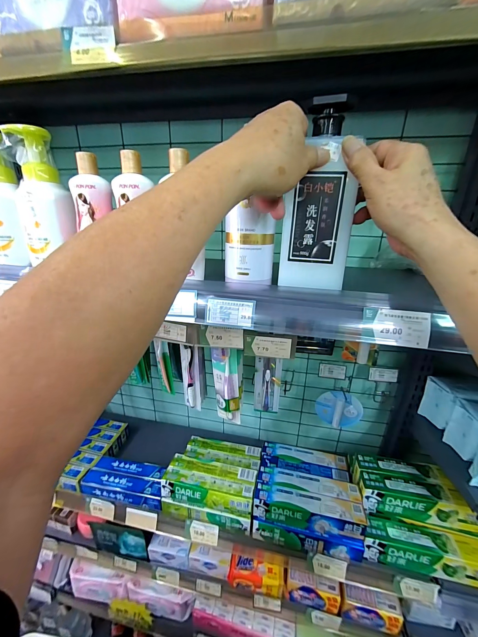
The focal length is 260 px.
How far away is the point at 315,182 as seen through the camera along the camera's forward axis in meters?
0.294

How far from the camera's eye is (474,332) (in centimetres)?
21.5

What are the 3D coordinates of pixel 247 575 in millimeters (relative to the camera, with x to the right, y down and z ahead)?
(19, 569, 585)

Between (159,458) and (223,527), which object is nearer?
(223,527)

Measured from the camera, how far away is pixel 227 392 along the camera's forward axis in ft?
1.707

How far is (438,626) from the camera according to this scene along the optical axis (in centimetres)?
54.7

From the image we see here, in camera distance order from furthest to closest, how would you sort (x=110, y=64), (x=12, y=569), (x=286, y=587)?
(x=286, y=587)
(x=110, y=64)
(x=12, y=569)

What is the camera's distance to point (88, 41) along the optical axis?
1.012ft

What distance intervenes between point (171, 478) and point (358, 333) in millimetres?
478

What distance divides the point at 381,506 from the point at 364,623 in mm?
278

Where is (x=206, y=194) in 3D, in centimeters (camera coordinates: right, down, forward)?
(-2.1, -8.1, 17.4)

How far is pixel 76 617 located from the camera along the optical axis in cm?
97.2

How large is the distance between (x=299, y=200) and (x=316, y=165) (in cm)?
3.9

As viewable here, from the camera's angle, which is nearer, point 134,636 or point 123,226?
point 123,226

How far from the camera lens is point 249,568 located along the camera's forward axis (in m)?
0.594

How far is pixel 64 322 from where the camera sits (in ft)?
0.411

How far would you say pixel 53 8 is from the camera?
0.310 metres

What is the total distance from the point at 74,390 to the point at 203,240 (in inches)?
4.72

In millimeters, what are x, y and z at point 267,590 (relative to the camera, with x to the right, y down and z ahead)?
(65, 608, 591)

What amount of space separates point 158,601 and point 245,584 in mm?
353

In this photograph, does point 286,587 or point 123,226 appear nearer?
point 123,226

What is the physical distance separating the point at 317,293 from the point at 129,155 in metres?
0.299

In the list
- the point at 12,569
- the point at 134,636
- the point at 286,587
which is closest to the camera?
the point at 12,569
